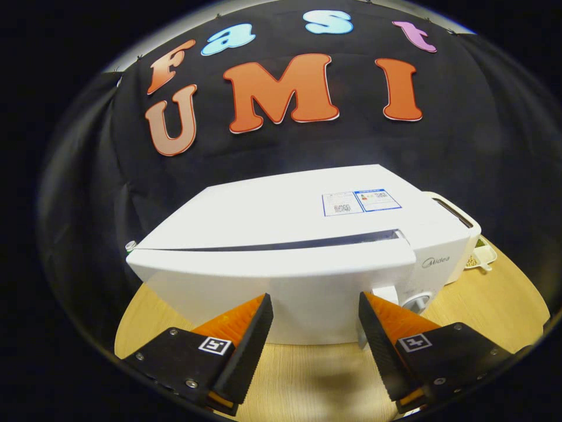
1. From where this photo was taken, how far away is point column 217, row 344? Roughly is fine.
0.07 m
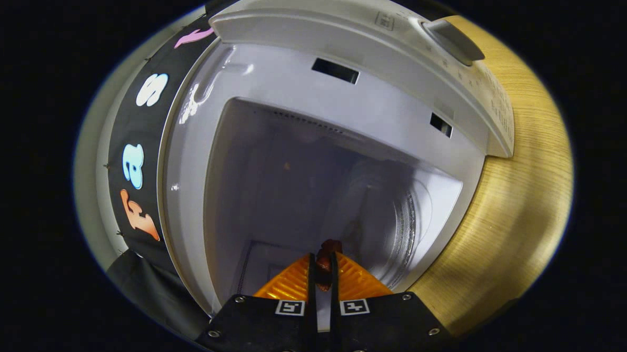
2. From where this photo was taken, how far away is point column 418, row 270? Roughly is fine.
0.13 m
